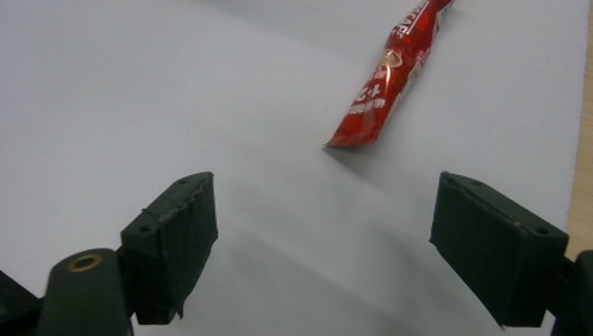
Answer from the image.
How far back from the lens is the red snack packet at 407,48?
about 6.0 inches

